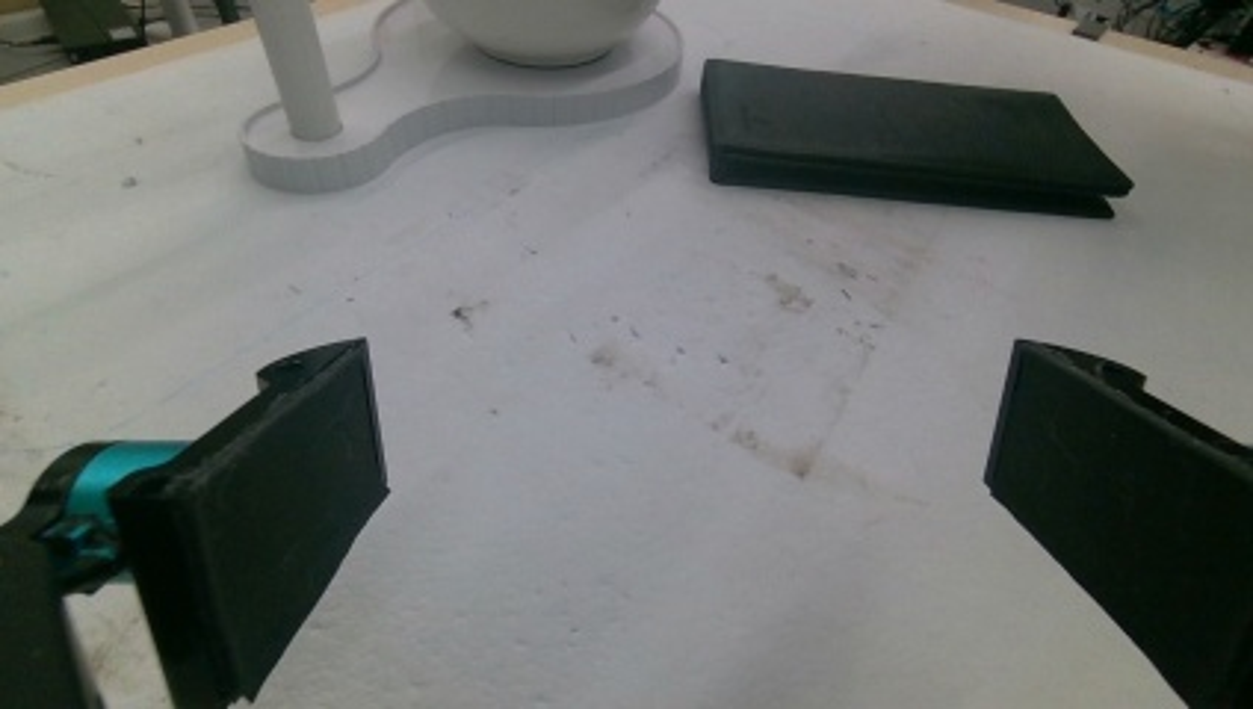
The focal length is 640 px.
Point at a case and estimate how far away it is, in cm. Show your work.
Location: (902, 140)
Edges: (703, 120), (1107, 156)
Apparent size = sqrt((1107 - 703)**2 + (156 - 120)**2) = 406 px
Real size ~ 18.9 cm
Depth = focal length * real size / apparent size = 640 * 18.9 / 406 = 29.8 cm
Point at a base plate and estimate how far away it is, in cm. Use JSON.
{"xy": [444, 113], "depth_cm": 29.2}
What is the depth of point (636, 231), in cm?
25.5
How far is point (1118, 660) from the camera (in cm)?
15.1
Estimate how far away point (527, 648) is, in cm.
14.2
